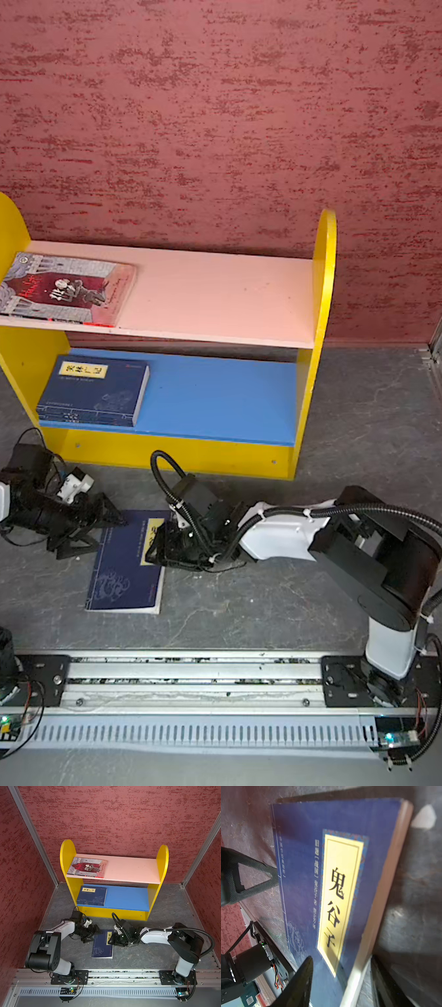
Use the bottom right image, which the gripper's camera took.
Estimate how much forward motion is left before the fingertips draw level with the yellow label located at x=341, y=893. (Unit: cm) 0.8
